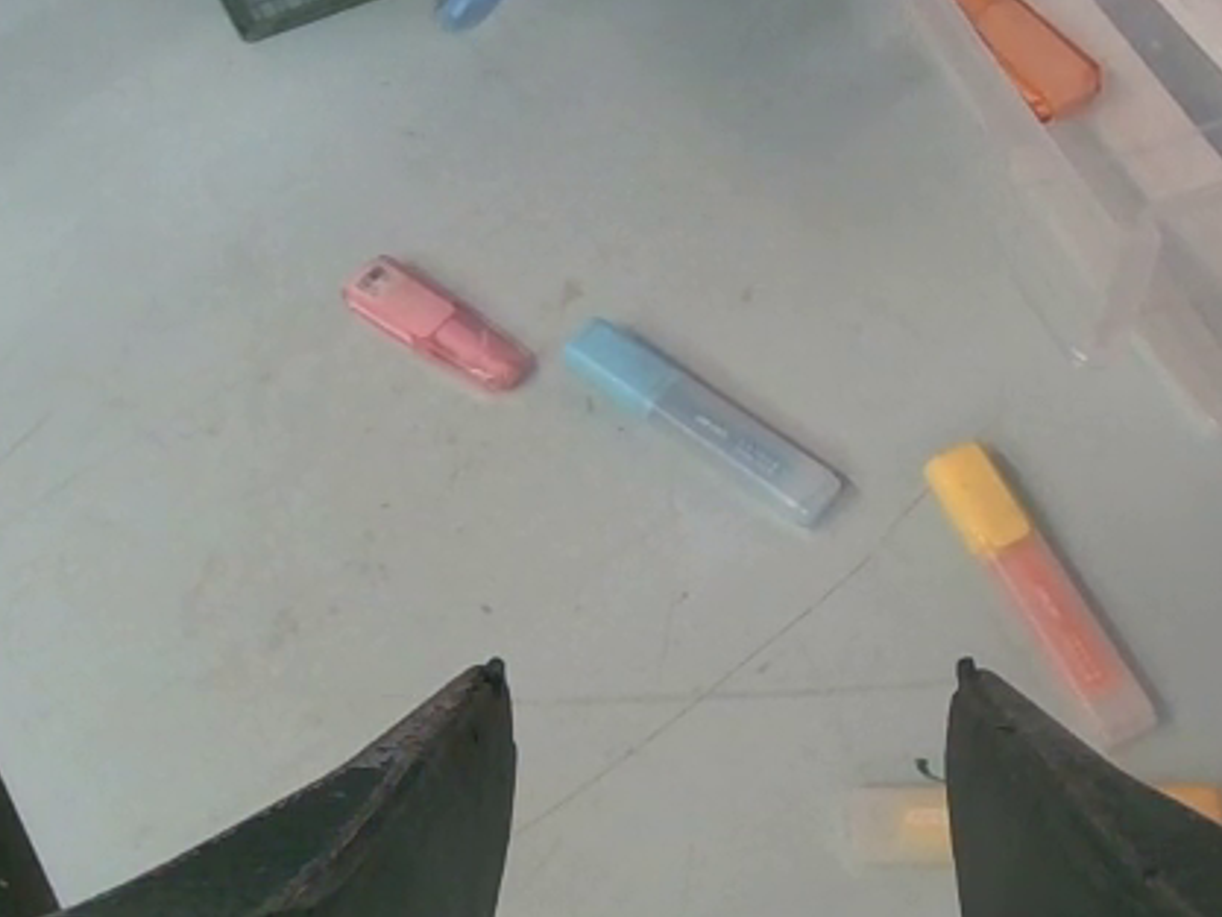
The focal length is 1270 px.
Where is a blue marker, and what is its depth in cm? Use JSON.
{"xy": [622, 364], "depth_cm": 46.9}
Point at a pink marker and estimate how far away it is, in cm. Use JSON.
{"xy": [388, 297], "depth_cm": 49.7}
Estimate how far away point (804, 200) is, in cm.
52.0
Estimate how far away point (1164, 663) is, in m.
0.416
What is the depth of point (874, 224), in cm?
51.2
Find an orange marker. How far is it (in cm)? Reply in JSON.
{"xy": [1053, 71], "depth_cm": 42.6}
